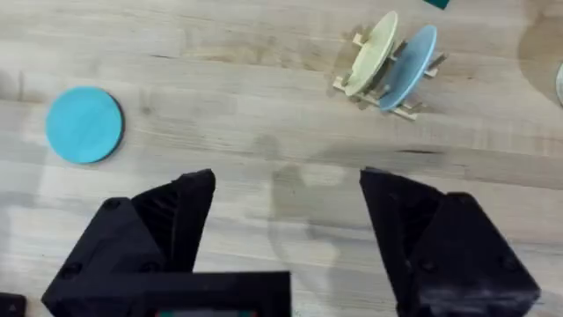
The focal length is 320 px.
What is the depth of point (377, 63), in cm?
36.1
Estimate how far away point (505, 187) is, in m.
0.46
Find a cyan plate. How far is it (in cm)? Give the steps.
Pixel: (84, 117)
Edges: (46, 125), (122, 125)
Apparent span = 122 − 46 = 76 px
Physical span ≈ 11.9 cm
Distance from the camera = focal length × physical span ÷ apparent span = 320 × 11.9 ÷ 76 = 50.1 cm
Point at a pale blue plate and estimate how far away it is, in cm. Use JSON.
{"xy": [407, 70], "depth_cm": 39.1}
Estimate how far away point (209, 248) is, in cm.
47.3
